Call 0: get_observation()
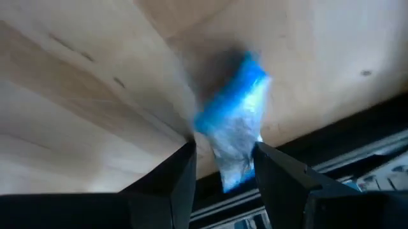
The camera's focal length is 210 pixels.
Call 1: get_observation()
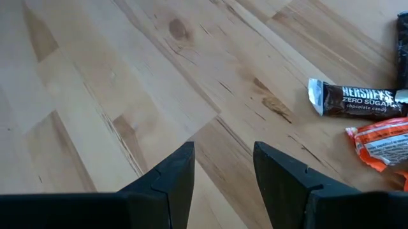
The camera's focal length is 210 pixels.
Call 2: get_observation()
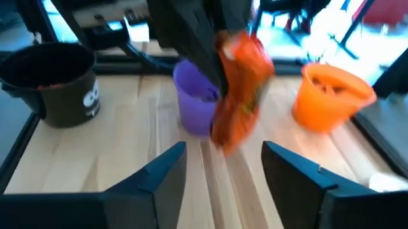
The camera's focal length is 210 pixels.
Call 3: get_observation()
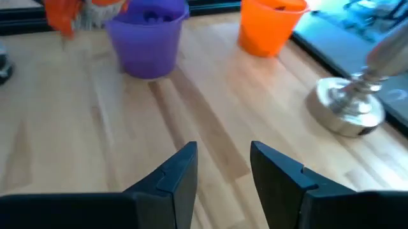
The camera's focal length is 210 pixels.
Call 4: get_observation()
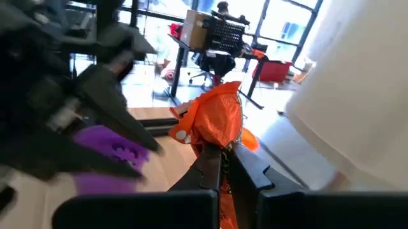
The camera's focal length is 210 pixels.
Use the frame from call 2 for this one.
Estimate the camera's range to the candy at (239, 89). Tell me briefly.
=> About 11.7 centimeters.
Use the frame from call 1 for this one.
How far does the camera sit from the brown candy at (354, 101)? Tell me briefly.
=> Its depth is about 15.6 centimeters.
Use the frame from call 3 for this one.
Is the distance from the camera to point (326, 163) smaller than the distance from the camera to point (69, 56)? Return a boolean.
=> True
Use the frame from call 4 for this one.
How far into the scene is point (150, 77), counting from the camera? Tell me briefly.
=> Roughly 332.9 centimeters from the viewpoint.
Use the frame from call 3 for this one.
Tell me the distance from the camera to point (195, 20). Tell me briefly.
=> I'd say 57.1 centimeters.
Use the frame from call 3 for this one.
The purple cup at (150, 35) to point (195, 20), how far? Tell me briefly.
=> About 29.1 centimeters, straight-line.
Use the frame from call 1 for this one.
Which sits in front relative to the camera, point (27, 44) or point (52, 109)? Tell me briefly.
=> Closer: point (52, 109)
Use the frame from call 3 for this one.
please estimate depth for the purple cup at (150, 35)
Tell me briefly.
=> 32.2 centimeters, roughly.
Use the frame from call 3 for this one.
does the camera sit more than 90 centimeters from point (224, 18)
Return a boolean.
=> False
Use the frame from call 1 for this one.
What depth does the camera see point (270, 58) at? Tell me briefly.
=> Close to 19.1 centimeters.
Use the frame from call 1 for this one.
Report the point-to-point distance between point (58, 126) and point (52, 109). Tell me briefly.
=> About 2.2 centimeters apart.
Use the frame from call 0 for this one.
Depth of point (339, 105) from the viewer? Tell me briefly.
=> I'd say 11.3 centimeters.
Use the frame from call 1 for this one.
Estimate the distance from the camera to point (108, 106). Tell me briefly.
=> Roughly 20.9 centimeters.
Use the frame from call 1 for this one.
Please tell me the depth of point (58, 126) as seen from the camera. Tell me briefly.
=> That's 21.3 centimeters.
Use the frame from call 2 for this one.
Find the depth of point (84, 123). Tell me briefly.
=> It's roughly 42.2 centimeters from the lens.
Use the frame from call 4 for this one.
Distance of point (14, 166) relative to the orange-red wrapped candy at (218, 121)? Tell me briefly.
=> Roughly 12.5 centimeters in a straight line.
